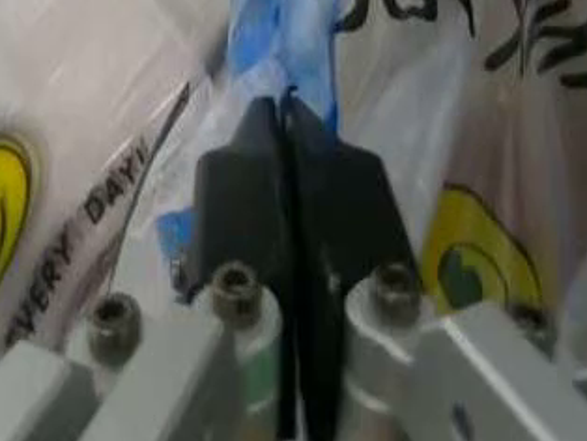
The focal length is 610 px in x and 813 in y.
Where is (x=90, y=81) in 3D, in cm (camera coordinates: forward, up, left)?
(35.1, 6.3, 12.2)

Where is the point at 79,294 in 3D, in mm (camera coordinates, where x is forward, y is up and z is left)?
(391, -36, 140)

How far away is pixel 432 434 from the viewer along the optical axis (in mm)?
86

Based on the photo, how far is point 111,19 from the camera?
340 millimetres

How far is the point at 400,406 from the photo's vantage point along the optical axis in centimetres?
9.2

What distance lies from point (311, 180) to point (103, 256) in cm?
31.2

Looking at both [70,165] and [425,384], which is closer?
[425,384]

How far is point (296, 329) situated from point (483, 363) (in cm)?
3.7

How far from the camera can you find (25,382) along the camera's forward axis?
7.4cm

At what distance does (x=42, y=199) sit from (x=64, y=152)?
2.7 centimetres

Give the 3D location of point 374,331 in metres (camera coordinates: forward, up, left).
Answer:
(0.090, -0.012, -0.011)

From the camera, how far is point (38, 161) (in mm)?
359

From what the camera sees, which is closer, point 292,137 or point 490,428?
point 490,428

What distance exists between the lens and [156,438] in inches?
2.64

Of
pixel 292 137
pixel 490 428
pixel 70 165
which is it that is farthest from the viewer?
pixel 70 165

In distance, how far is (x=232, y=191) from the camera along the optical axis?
0.111m

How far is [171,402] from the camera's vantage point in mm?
71

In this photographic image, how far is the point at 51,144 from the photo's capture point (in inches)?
14.15

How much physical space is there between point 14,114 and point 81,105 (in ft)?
0.130

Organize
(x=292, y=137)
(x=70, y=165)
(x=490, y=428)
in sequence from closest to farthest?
(x=490, y=428), (x=292, y=137), (x=70, y=165)

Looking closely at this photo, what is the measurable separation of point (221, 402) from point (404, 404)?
27mm

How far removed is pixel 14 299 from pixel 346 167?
30.6cm

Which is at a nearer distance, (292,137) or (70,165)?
(292,137)
